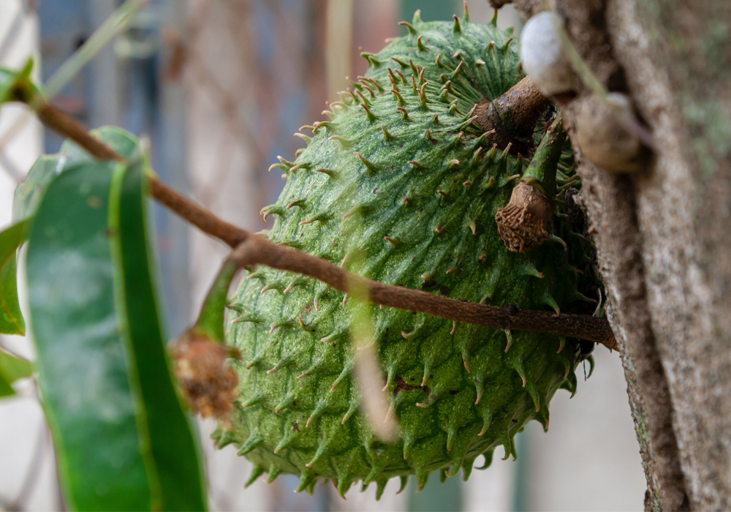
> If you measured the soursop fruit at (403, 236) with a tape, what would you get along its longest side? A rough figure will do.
180 millimeters.
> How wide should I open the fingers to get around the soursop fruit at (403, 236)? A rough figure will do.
116 millimeters.
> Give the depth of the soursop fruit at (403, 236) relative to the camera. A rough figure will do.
319 millimeters.
